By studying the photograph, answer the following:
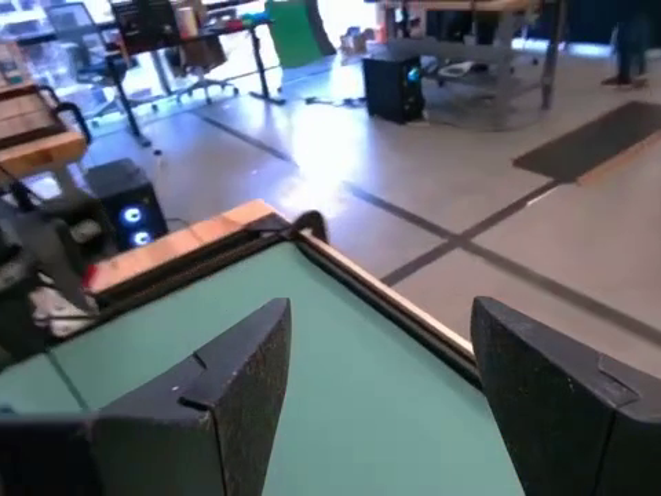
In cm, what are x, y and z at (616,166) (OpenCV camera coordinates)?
(155.7, -44.7, 234.7)

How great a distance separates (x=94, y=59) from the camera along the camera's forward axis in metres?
3.664

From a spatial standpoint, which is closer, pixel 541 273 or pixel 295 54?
pixel 541 273

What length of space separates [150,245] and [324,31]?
13.019 ft

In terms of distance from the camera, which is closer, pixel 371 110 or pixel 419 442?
pixel 419 442

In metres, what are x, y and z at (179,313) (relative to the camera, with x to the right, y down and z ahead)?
(-0.188, 0.082, 0.568)

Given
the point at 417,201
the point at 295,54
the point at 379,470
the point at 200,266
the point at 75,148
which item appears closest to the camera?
the point at 379,470

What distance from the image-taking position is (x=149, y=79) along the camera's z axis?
158.76 inches

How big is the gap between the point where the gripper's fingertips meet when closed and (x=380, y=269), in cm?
180.1

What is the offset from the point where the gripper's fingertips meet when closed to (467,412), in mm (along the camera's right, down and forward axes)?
(107, 128, 285)

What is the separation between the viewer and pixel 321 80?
4295 mm

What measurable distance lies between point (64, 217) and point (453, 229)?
1.871 metres

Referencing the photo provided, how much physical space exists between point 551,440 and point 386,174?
260.1cm

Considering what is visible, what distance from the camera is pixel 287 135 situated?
331.0 centimetres

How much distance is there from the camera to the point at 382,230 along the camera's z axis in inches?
84.03

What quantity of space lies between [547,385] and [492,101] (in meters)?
3.650

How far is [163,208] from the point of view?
262.1 centimetres

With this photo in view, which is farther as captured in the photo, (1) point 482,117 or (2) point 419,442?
(1) point 482,117

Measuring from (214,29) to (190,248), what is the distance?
11.298 feet

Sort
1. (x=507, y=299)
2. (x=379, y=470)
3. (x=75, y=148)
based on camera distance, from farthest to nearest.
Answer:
(x=507, y=299) → (x=75, y=148) → (x=379, y=470)

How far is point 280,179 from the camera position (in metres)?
2.747

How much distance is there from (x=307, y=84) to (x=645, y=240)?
3295 mm

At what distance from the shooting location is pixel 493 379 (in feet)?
0.302

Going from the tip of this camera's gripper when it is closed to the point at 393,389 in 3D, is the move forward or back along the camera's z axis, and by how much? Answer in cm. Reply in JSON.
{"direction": "forward", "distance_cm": 31.8}

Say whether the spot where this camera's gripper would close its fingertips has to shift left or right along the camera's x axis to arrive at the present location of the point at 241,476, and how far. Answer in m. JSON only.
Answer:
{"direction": "left", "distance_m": 0.030}

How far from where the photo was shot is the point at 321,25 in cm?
409.8

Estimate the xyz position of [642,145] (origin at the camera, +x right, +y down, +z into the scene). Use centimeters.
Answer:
(181.8, -59.9, 249.9)
